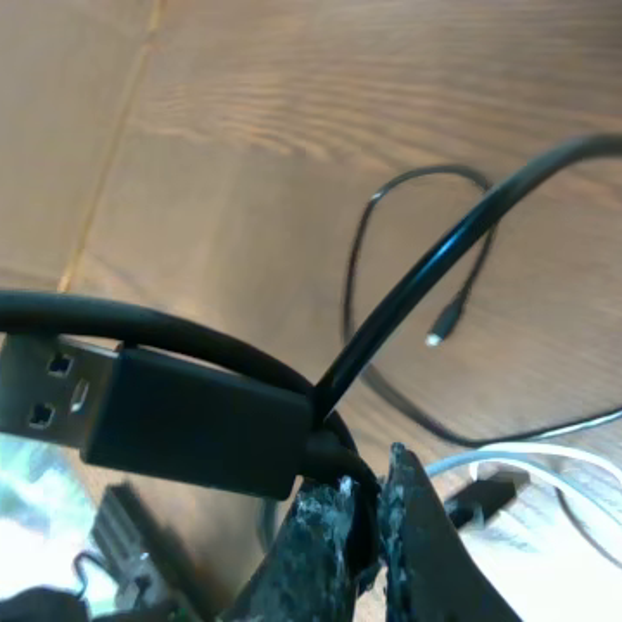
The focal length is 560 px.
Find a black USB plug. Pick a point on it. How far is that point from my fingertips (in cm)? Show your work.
Where the fingertips would meet: at (354, 514), depth: about 9.5 cm
Black USB plug: at (163, 417), depth: about 8.7 cm
Forward = object depth - fingertip depth = 8.7 - 9.5 = -0.8 cm
Right of the fingertips: about -3.0 cm
Down from the fingertips: about -1.8 cm
Distance = sqrt(forward^2 + right^2 + down^2) = sqrt((-0.8)^2 + (-3.0)^2 + (-1.8)^2) = 3.6 cm
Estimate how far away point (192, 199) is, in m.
0.621
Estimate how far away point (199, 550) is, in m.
0.491
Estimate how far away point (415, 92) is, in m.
0.415
